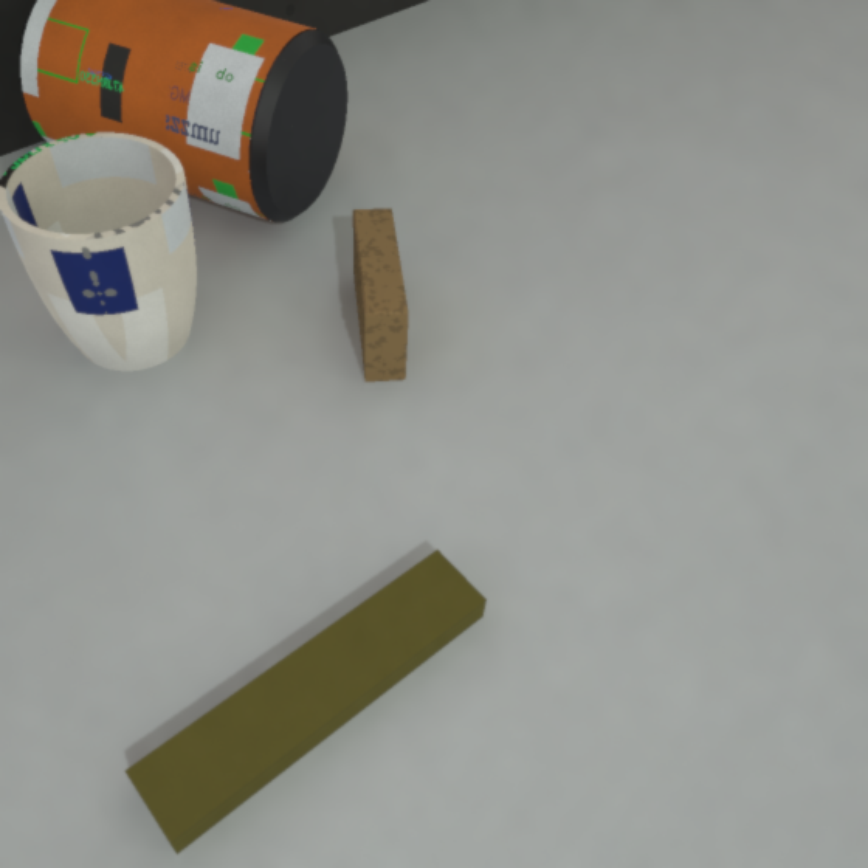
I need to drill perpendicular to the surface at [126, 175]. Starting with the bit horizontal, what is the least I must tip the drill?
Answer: 1°
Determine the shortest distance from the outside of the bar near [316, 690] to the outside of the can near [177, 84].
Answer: 15.8cm
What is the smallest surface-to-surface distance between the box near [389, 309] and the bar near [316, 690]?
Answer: 7.7cm
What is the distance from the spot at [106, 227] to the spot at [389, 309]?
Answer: 11.0cm
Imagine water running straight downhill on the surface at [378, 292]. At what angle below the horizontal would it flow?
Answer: 0°
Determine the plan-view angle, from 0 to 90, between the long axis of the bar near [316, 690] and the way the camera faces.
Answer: 45°
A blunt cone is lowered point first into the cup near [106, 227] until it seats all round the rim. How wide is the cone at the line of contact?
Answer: 5.1cm
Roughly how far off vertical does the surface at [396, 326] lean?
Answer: 0°
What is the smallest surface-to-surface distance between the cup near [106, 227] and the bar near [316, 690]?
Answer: 11.9cm
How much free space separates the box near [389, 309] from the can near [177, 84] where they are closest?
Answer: 3.4cm
